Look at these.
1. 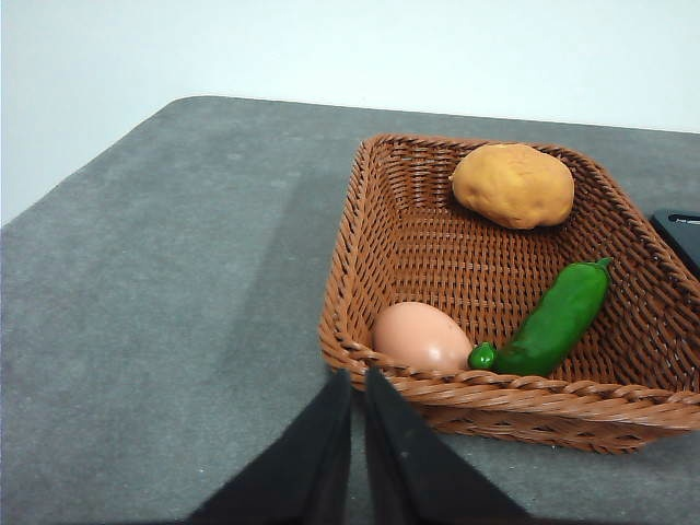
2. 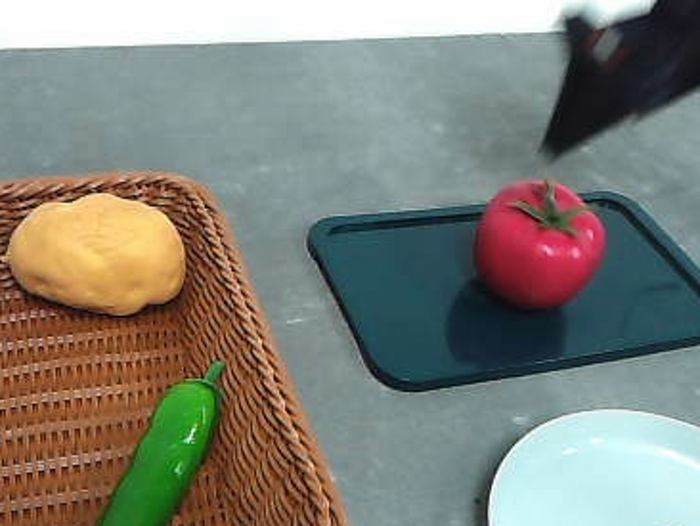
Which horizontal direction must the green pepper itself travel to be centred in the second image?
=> Right
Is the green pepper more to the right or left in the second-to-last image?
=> Right
